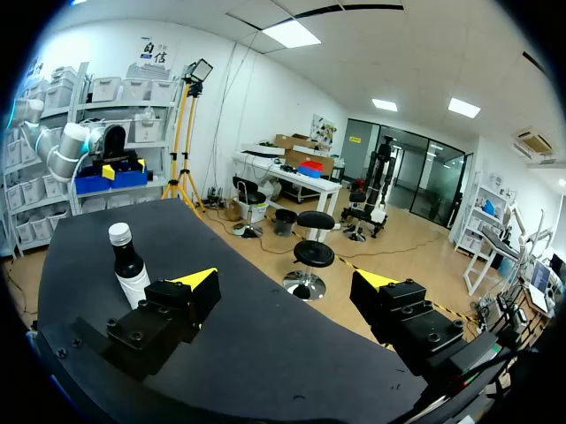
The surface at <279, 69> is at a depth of 2658 millimetres.
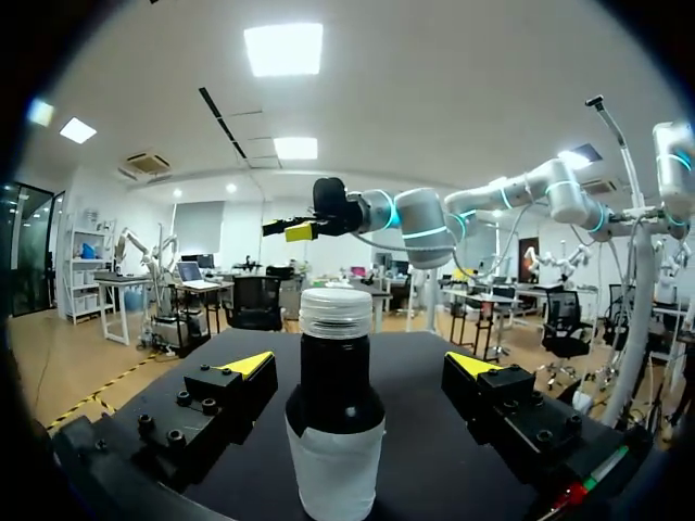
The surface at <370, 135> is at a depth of 2101 millimetres.
